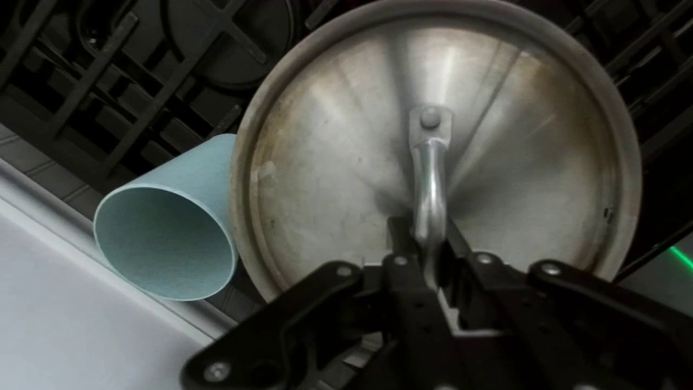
farthest of the cup at pixel x=162, y=244 and the point at x=349, y=227: The cup at pixel x=162, y=244.
camera depth of the point at x=541, y=223: 17.4 centimetres.
depth gap the point at x=417, y=299 vs the point at x=554, y=366: 2.5 centimetres.
